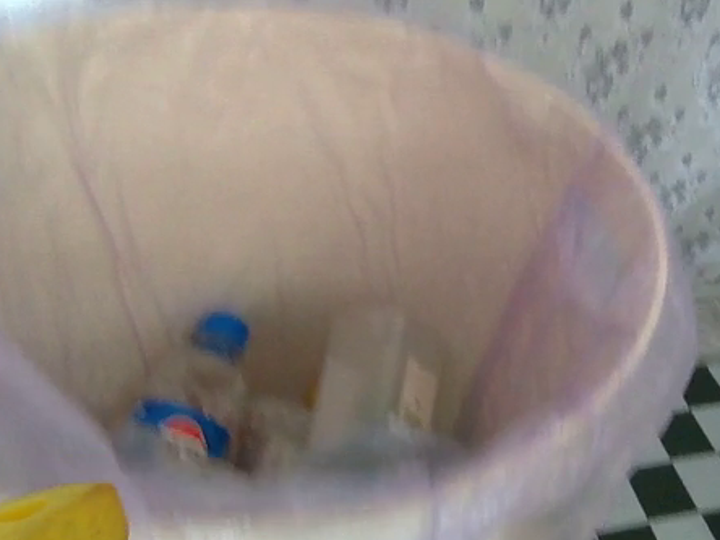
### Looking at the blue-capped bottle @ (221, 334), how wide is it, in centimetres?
5.4 cm wide.

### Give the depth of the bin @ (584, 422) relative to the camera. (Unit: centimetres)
I'd say 14.8 cm.

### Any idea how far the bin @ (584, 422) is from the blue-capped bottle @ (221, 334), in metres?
0.286 m or so.

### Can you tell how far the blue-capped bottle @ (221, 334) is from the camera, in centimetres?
Approximately 38.4 cm.

